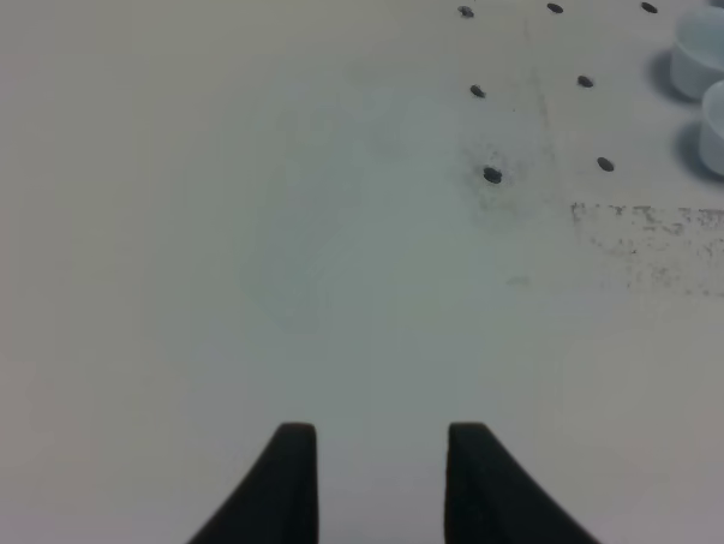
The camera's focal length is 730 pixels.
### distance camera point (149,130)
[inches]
Its depth is about 17.3 in.

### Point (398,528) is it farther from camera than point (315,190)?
no

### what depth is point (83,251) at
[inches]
The camera is 15.4 in from point (83,251).

